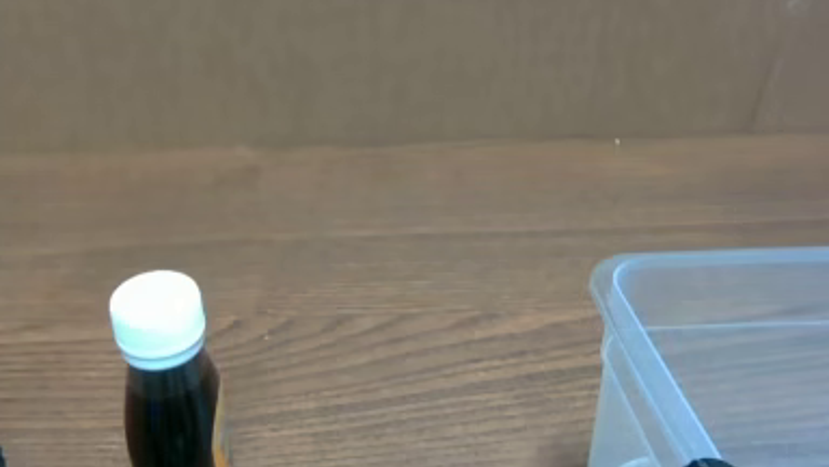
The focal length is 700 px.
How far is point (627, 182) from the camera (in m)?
0.54
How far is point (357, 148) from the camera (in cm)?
61.3
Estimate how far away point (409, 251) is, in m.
0.46
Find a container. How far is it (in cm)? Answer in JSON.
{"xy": [819, 364], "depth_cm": 28.9}
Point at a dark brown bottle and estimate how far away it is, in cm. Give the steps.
Position in the image: (175, 416)
Endpoints: (125, 425), (223, 413)
Span in the image = sqrt((223 - 125)**2 + (425 - 413)**2) = 99 px
Actual span ~ 3.3 cm
Depth = focal length * actual span / span in the image = 700 * 3.3 / 99 = 23.3 cm
